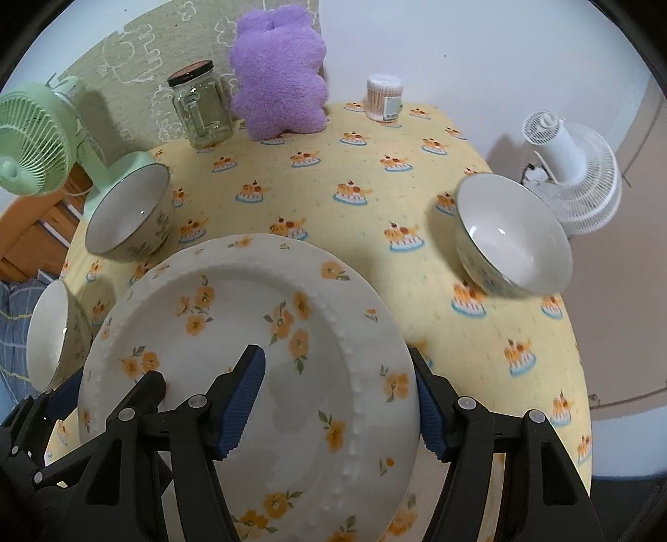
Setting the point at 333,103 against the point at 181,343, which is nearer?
the point at 181,343

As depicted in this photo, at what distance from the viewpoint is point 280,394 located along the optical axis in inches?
4.87

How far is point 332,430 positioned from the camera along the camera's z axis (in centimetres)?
9.7

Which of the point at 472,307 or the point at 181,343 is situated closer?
the point at 181,343

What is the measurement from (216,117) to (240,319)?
13.10 inches

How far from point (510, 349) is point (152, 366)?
0.29 metres

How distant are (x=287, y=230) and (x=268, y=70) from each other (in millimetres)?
228

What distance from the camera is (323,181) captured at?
11.05 inches

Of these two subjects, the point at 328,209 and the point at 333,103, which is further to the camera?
the point at 333,103

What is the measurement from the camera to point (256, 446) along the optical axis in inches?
4.54

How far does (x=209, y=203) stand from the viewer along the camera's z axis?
0.906 ft

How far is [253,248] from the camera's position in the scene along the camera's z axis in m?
0.15

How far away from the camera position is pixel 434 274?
225 mm

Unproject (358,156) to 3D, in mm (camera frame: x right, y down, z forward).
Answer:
(35, -166, 300)

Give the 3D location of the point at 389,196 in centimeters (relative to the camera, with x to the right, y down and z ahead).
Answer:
(6.5, -9.8, 26.7)

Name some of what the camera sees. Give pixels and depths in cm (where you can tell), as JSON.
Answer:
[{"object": "white fan", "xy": [571, 171]}, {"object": "grey-green bowl", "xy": [129, 213], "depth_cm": 23.5}]

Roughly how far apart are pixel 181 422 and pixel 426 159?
0.36 metres

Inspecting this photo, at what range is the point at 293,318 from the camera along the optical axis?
131 millimetres
